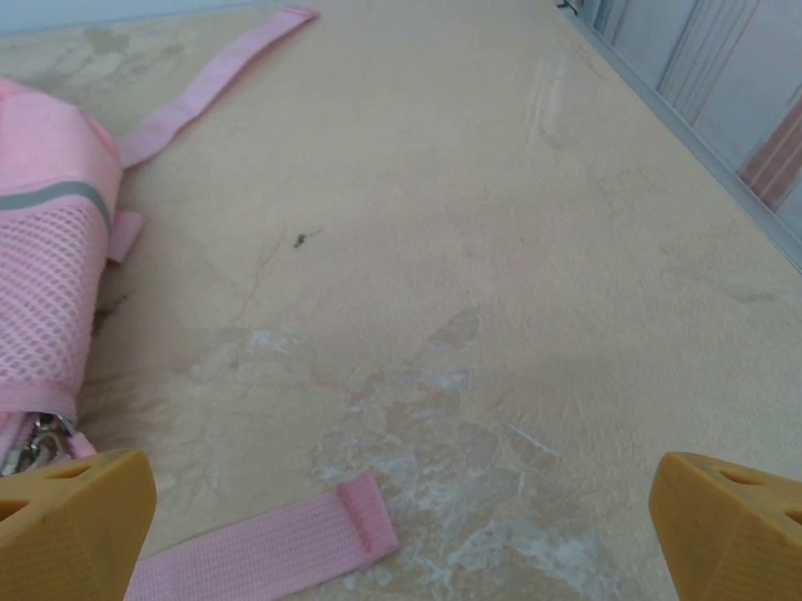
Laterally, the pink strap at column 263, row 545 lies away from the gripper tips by two inches left.
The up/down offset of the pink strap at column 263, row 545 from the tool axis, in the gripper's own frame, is three inches down.
